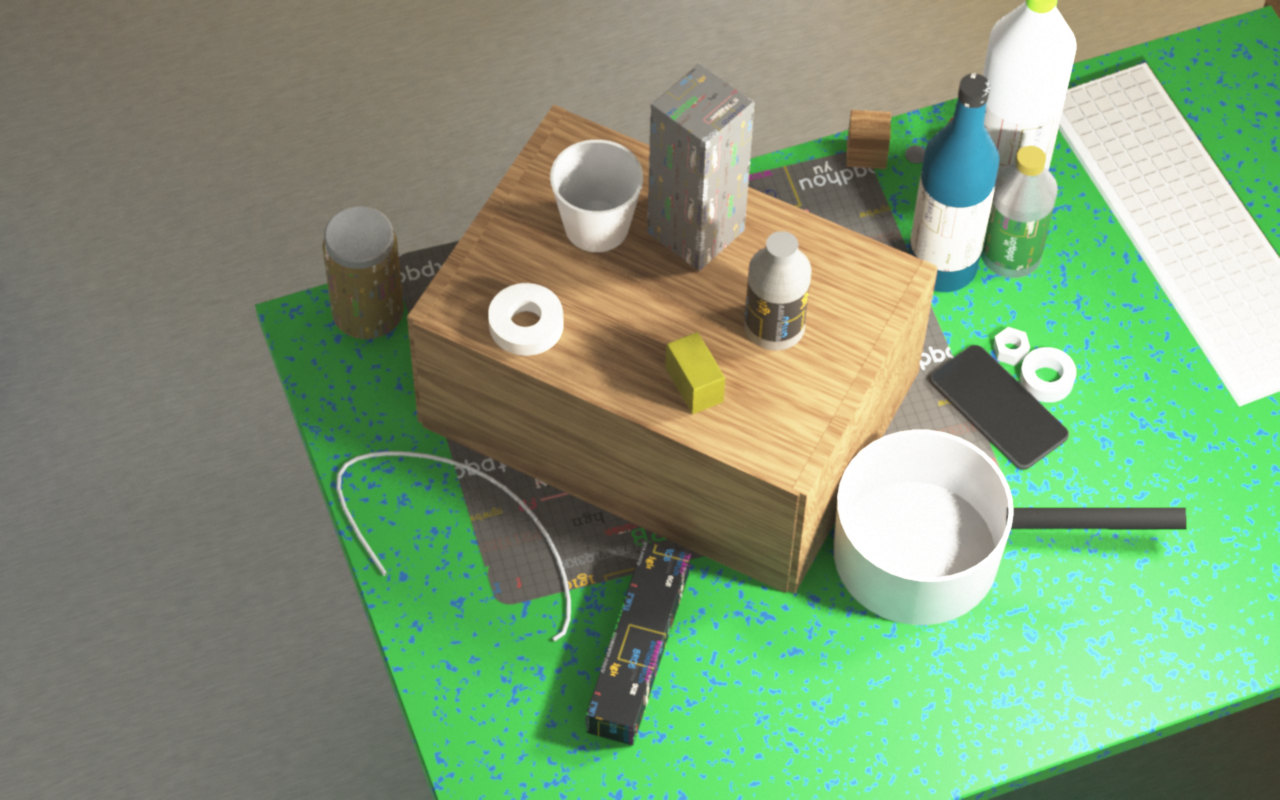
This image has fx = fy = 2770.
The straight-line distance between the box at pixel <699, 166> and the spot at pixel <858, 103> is 142 centimetres.
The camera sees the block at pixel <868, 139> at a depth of 299 centimetres.
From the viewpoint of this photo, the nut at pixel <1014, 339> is 291 centimetres away.
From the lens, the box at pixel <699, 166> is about 259 centimetres away.
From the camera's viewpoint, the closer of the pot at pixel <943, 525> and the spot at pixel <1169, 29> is the pot at pixel <943, 525>.
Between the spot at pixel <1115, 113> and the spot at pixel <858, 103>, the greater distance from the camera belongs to the spot at pixel <858, 103>.
